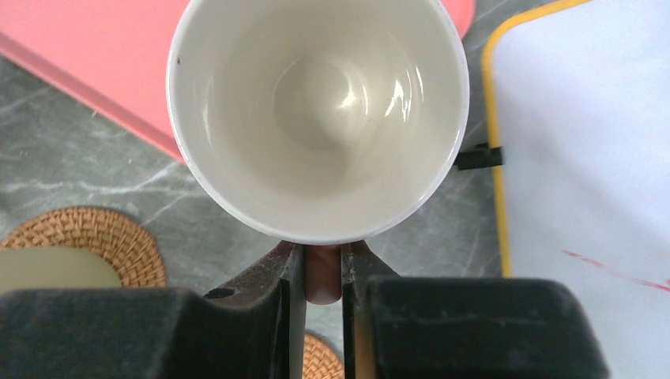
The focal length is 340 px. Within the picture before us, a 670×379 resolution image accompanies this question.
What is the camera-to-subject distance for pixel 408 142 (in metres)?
0.116

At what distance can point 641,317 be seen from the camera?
20.6cm

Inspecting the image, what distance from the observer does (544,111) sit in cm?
21.8

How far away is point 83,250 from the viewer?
0.668ft

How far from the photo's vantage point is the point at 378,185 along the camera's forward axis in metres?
0.115

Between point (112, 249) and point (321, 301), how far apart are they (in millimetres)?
162

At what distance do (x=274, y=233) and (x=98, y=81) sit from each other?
0.185 metres

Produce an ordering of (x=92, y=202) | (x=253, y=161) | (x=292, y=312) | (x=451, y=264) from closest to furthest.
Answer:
(x=292, y=312) → (x=253, y=161) → (x=92, y=202) → (x=451, y=264)

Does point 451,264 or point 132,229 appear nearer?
point 132,229

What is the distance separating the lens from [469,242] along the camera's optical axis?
0.276 metres

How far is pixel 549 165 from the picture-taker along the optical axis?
0.729 ft

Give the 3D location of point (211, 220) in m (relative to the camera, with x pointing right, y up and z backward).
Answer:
(-0.087, -0.022, -0.230)

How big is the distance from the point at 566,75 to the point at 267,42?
7.32 inches

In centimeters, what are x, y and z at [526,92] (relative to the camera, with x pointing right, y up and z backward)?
(12.1, 6.2, -22.3)

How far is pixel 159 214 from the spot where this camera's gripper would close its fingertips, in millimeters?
134

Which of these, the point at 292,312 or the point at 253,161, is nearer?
the point at 292,312

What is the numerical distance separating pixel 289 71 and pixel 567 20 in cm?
17.6

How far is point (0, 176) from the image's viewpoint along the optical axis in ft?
0.660

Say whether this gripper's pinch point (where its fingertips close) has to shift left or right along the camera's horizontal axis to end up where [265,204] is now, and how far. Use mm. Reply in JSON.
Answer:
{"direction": "left", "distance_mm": 17}

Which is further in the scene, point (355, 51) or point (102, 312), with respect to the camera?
point (355, 51)

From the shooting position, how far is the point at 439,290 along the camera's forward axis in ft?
0.110

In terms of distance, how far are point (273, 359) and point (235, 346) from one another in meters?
0.016

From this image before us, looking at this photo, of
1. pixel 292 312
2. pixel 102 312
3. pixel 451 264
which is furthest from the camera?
pixel 451 264

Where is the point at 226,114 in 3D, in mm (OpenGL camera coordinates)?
(-37, 24, -110)

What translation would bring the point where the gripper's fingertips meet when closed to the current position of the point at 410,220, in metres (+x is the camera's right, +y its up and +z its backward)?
(0.059, -0.006, -0.114)

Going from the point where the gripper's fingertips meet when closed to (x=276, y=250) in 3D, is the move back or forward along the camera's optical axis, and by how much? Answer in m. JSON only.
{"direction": "back", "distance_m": 0.040}

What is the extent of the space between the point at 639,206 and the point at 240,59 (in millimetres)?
227
